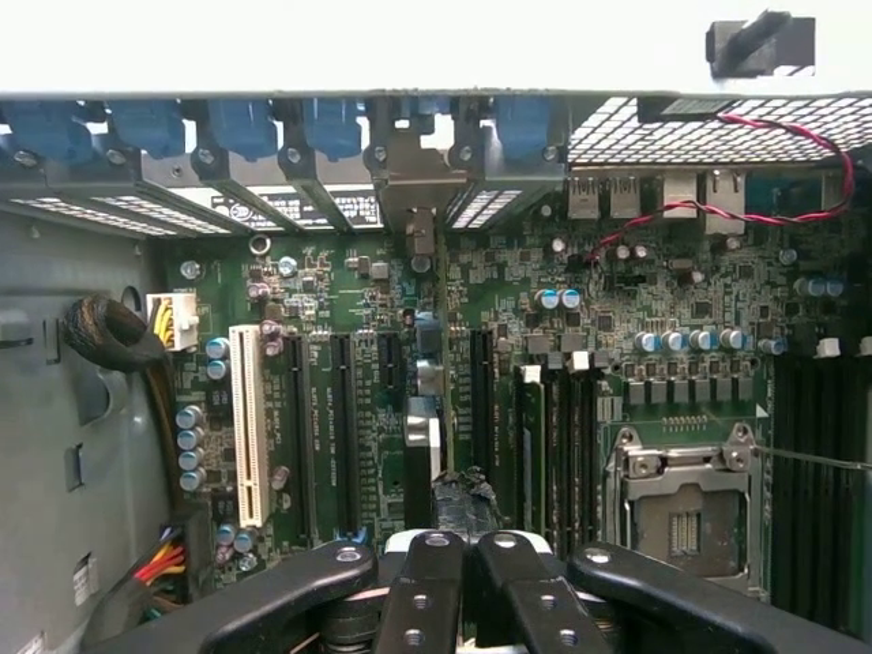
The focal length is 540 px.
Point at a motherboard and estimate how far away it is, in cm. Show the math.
Position in the image: (359, 374)
Edge pixels: (178, 381), (774, 397)
Size in the image = sqrt((774 - 178)^2 + (397 - 381)^2) = 596 px
Physical size: about 27.4 cm
Depth = focal length * physical size / size in the image = 540 * 27.4 / 596 = 24.8 cm
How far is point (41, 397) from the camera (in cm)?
16.2
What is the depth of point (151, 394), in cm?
22.9
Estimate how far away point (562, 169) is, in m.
0.13
